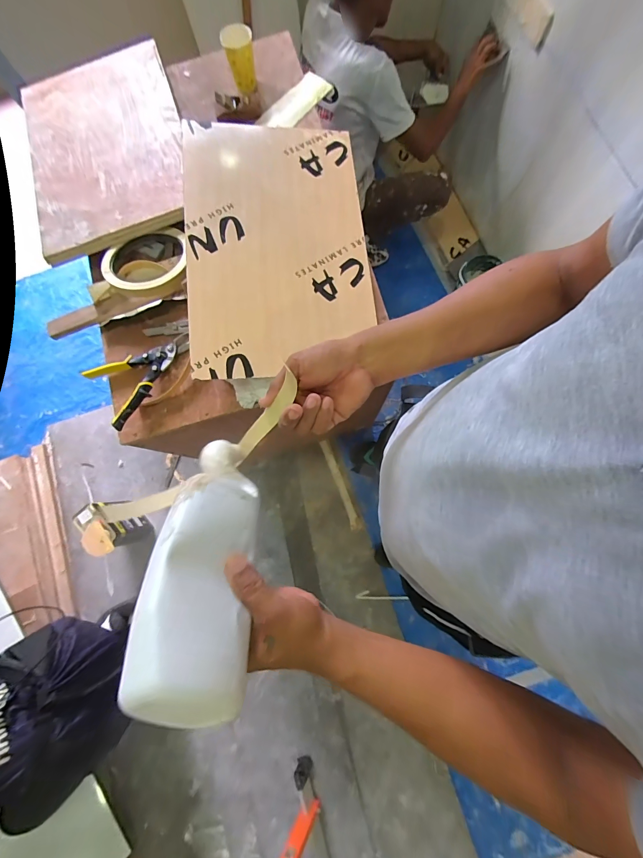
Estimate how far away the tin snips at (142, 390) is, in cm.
67.9
